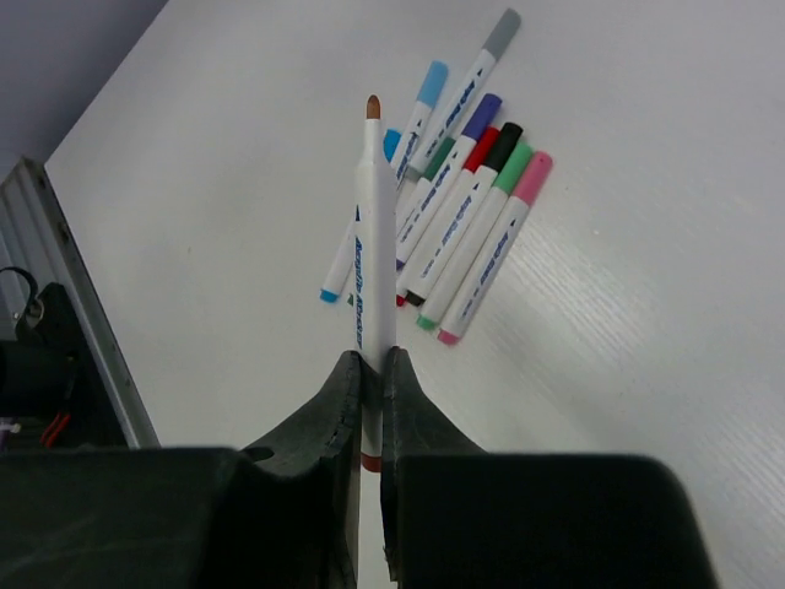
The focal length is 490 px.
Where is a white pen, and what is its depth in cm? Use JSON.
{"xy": [483, 270], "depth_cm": 27.5}
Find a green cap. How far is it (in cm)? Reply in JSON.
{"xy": [521, 153], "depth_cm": 27.5}
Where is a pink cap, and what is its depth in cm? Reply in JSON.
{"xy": [528, 189], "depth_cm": 27.0}
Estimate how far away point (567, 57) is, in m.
0.28
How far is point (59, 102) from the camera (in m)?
0.53
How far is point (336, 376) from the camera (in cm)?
11.8
